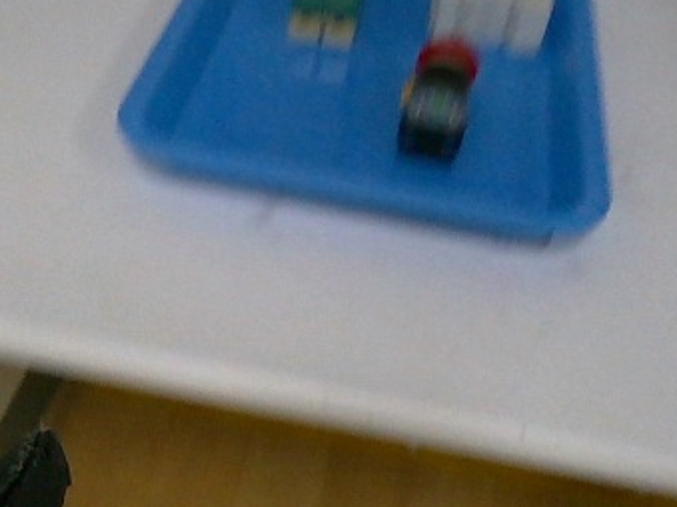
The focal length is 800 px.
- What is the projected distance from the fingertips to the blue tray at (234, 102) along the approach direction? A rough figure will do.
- 40 cm
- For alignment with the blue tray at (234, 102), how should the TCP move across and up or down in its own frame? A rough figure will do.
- 5 cm to the left; 8 cm down
